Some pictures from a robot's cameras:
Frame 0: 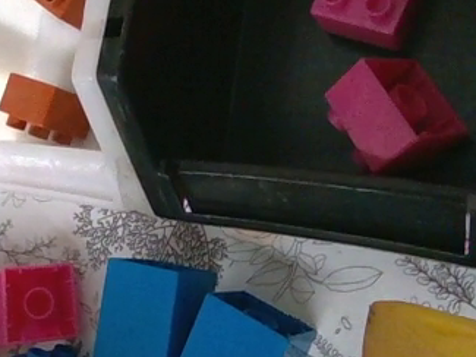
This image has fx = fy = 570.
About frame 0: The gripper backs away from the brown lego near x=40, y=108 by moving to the right.
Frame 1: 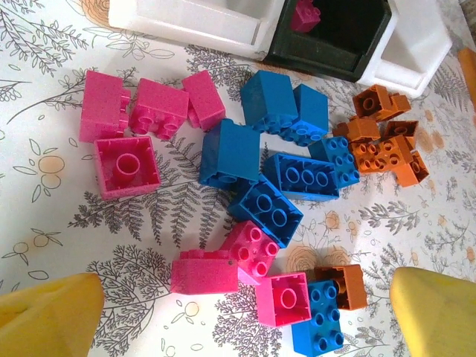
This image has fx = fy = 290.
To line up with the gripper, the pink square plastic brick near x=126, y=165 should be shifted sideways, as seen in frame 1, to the right.
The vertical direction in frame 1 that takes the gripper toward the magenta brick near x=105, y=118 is up.
